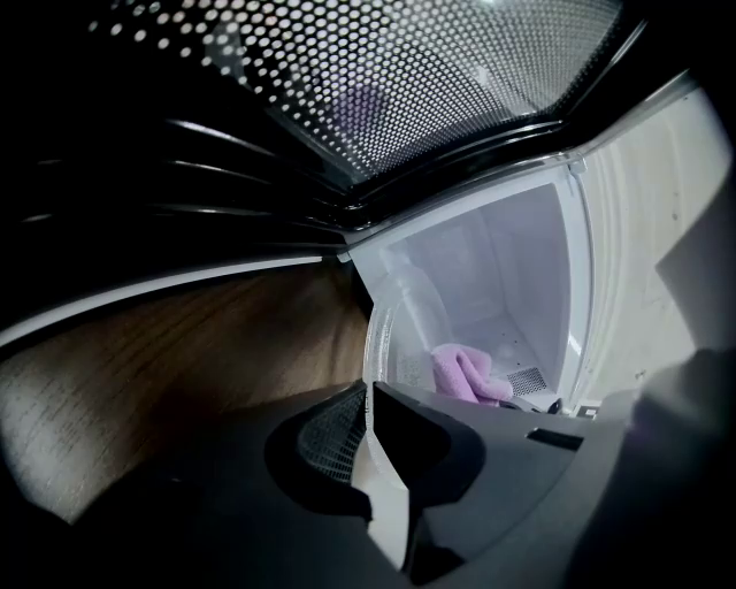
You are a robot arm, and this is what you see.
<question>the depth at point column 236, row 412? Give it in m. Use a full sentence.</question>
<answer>The z-distance from the camera to point column 236, row 412 is 0.065 meters.</answer>
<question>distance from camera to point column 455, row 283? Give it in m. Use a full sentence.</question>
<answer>From the viewpoint of this photo, point column 455, row 283 is 0.407 meters away.</answer>
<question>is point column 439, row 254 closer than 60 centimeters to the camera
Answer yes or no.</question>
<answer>yes</answer>
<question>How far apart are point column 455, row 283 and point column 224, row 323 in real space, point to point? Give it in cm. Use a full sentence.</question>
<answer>The segment joining point column 455, row 283 and point column 224, row 323 has a length of 44.6 centimeters.</answer>
